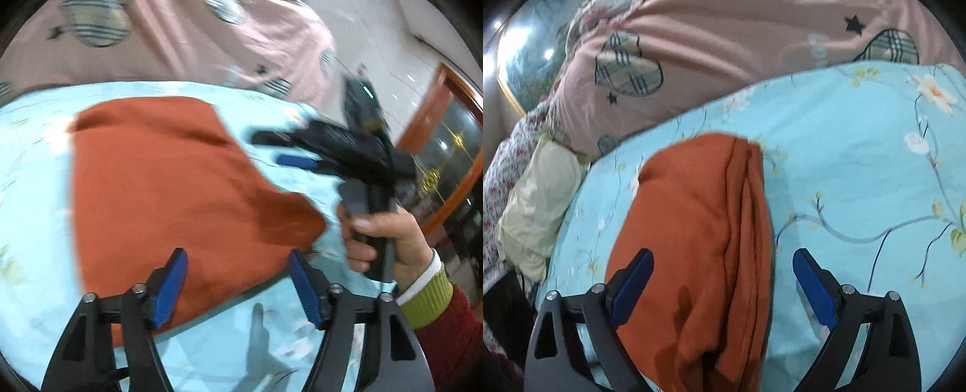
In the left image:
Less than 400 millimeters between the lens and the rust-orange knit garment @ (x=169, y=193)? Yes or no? yes
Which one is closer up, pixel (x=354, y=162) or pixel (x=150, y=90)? pixel (x=354, y=162)
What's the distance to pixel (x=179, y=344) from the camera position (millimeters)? 106 millimeters
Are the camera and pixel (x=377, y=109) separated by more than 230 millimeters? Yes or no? no
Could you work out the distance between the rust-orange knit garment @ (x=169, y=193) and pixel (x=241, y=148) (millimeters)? 126 millimeters
